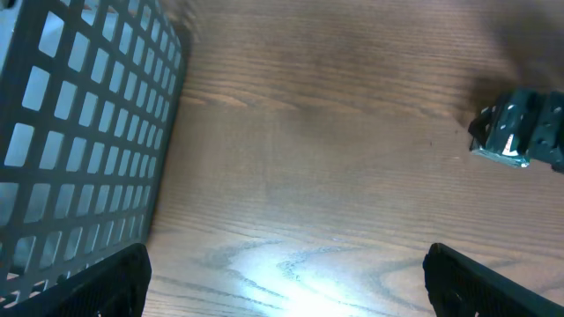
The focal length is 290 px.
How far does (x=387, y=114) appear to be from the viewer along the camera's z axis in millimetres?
394

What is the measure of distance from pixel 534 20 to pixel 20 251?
61.3 centimetres

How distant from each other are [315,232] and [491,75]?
1.067ft

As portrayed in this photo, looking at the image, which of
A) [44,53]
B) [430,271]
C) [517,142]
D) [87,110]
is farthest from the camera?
[517,142]

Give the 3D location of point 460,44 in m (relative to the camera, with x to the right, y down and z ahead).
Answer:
(0.248, -0.162, 0.399)

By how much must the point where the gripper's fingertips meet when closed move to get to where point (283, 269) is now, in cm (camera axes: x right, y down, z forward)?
(-0.1, 11.4, 28.5)

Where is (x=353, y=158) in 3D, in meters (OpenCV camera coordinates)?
(0.094, -0.001, 0.391)

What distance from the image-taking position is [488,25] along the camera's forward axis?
399 mm

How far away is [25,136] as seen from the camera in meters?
0.167

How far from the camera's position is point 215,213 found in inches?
15.56

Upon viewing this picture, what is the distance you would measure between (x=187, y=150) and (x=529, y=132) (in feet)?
1.307

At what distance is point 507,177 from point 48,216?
0.490m

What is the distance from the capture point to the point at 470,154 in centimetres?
38.0

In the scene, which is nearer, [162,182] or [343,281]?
[343,281]

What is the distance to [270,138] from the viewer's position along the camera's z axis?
1.320 ft

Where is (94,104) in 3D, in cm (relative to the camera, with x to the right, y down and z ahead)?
(-15.1, -4.4, 22.5)

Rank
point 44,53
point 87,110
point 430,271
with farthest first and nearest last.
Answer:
point 87,110 → point 44,53 → point 430,271

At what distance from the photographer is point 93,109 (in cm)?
22.5

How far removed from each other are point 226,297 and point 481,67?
0.469 m

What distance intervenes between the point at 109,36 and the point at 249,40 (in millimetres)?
226

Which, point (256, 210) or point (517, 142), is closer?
point (517, 142)

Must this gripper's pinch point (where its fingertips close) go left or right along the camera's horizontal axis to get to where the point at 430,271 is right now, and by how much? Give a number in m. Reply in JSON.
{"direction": "right", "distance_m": 0.047}

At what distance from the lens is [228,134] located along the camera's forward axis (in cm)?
40.7

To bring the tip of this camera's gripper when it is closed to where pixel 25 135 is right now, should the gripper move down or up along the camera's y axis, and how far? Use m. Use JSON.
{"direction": "up", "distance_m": 0.048}

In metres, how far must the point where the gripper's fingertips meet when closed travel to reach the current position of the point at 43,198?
0.186

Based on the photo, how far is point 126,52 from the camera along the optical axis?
0.836 ft

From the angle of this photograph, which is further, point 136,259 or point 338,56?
point 338,56
